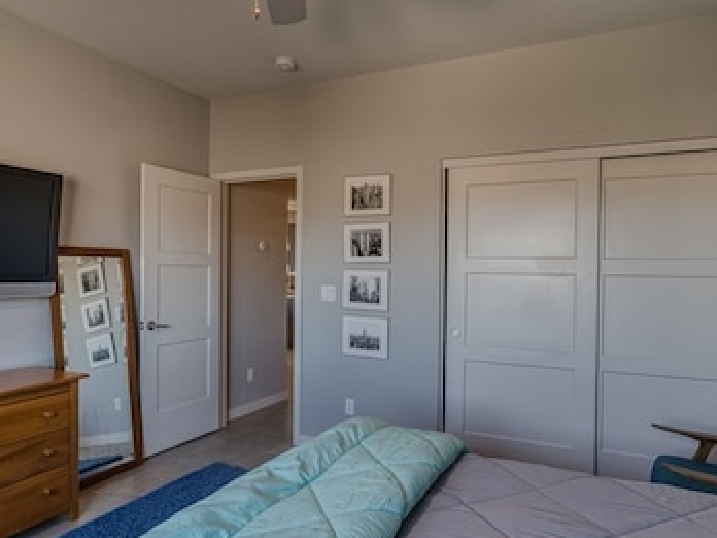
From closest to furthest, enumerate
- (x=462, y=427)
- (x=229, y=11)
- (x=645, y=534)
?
(x=645, y=534)
(x=229, y=11)
(x=462, y=427)

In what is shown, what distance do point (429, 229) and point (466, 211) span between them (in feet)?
0.90

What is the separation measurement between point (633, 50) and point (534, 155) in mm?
775

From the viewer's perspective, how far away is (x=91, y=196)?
3.35 metres

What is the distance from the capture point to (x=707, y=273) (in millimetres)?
2813

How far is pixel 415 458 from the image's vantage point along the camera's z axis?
1676 mm

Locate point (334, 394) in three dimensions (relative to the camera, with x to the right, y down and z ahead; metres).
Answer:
(-0.17, 0.94, 3.77)

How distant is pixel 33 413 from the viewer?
2.51 meters

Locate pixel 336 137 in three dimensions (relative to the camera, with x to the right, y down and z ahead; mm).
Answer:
(-156, -972, 3768)

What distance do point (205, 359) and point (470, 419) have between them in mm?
2124

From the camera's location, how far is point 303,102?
12.7 ft

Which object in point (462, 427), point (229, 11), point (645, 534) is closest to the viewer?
point (645, 534)

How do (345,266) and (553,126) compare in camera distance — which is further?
(345,266)

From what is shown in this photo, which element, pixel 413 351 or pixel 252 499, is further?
pixel 413 351

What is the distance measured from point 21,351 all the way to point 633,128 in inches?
148

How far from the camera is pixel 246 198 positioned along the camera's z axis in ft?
15.8

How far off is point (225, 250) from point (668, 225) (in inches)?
127

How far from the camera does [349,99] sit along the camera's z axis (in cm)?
373

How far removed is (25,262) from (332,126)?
2158 mm

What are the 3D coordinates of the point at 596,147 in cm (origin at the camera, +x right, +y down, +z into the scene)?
(142, -72, 302)

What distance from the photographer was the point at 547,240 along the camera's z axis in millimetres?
3183

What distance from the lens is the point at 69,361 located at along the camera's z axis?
3143mm
